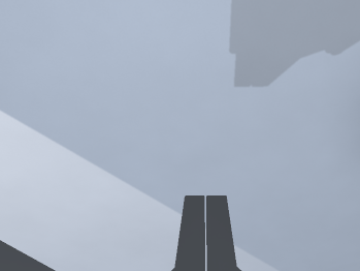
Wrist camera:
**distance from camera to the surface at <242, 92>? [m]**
~0.169 m

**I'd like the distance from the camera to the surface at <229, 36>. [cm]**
~14.7 cm

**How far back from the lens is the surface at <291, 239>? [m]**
~0.268 m

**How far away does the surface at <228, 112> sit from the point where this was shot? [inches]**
~7.0 in

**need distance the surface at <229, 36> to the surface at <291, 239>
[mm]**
~185 mm

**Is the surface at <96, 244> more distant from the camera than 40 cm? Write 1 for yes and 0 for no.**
0

